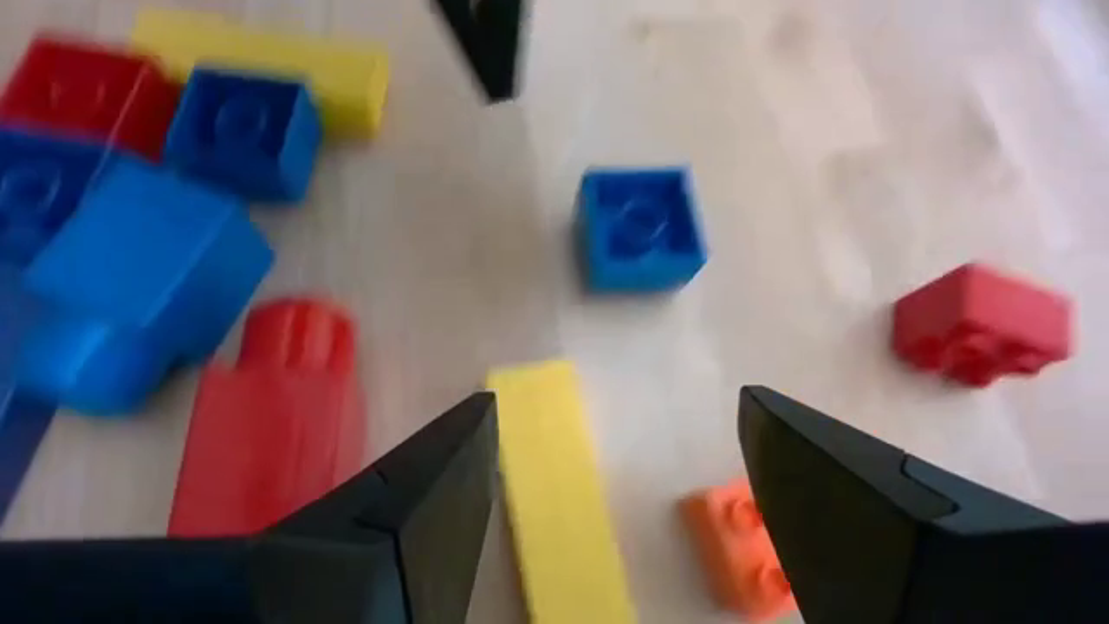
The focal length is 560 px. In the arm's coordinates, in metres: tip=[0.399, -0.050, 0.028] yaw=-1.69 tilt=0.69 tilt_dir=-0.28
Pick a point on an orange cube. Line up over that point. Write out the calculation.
Orange cube: pixel (749, 583)
Where the gripper would land: (582, 431)
Gap right in the image ≈ 0.039 m
Gap up in the image ≈ -0.036 m
Image right, in the arm's axes = (cos(yaw), sin(yaw)) = (cos(-1.69), sin(-1.69)) = (-0.119, -0.993)
Image up, in the arm's axes = (-sin(yaw), cos(yaw)) = (0.993, -0.119)
Move = gap right × image right + gap up × image up = 0.039 × (-0.119, -0.993) + (-0.036) × (0.993, -0.119) = (-0.040, -0.034) m
New position = tip + move = (0.399, -0.050) + (-0.040, -0.034) = (0.359, -0.084) m
Distance to move = √((-0.040)² + (-0.034)²) = 0.052 m
Lined up before the move (within 0.02 m)? 0.052 ≥ 0.02, so no
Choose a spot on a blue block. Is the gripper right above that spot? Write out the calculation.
Blue block: pixel (236, 127)
Where the gripper would land: (582, 431)
Gap right in the image ≈ -0.092 m
Gap up in the image ≈ 0.075 m
Image right, in the arm's axes = (cos(yaw), sin(yaw)) = (cos(-1.69), sin(-1.69)) = (-0.119, -0.993)
Image up, in the arm's axes = (-sin(yaw), cos(yaw)) = (0.993, -0.119)
Move = gap right × image right + gap up × image up = -0.092 × (-0.119, -0.993) + 0.075 × (0.993, -0.119) = (0.085, 0.082) m
New position = tip + move = (0.399, -0.050) + (0.085, 0.082) = (0.484, 0.032) m
Distance to move = √(0.085² + 0.082²) = 0.118 m
Lined up (within 0.02 m)? 0.118 ≥ 0.02, so no
